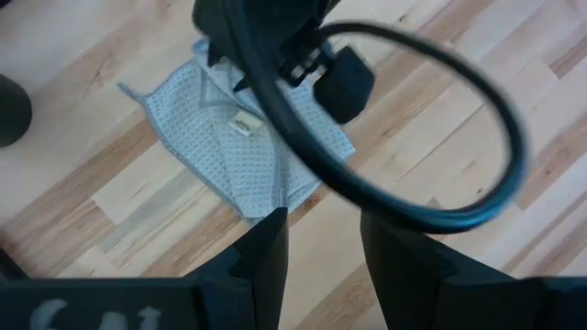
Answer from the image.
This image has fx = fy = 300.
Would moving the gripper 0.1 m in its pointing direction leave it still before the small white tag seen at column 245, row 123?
yes

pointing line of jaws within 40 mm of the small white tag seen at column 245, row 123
no

